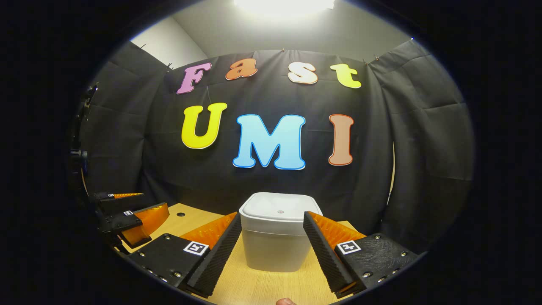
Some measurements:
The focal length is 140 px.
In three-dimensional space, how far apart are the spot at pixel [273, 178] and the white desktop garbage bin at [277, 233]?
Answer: Around 39.4 cm.
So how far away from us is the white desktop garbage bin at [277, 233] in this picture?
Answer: 25.2 cm, roughly.
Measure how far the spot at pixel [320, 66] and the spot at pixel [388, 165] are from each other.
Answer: Best guess: 82.2 cm.
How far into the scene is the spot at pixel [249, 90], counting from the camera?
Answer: Looks like 67.5 cm.
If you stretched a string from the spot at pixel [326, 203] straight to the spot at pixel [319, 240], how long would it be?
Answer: I get 66.7 cm.
